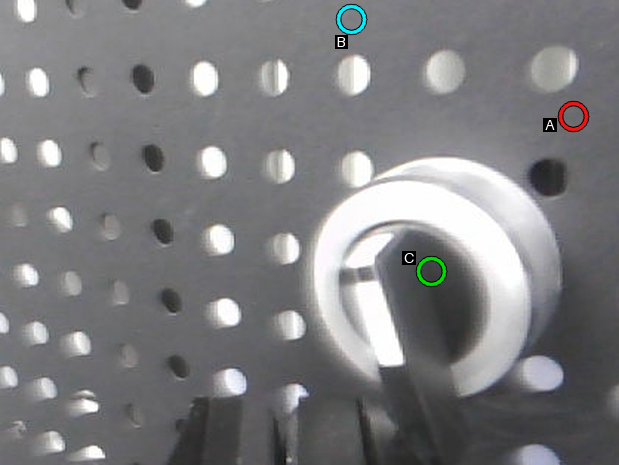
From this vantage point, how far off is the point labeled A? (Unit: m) ~0.118m
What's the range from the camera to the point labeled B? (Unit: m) ~0.132m
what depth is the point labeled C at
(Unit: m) ~0.115m
